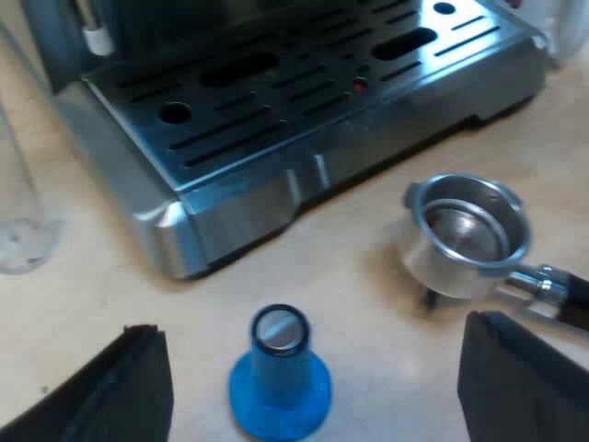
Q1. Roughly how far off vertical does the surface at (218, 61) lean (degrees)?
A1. 87

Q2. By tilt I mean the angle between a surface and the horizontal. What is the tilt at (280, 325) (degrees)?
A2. 1

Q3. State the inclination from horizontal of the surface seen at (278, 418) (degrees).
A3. 43

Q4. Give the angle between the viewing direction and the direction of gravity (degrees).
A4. 40

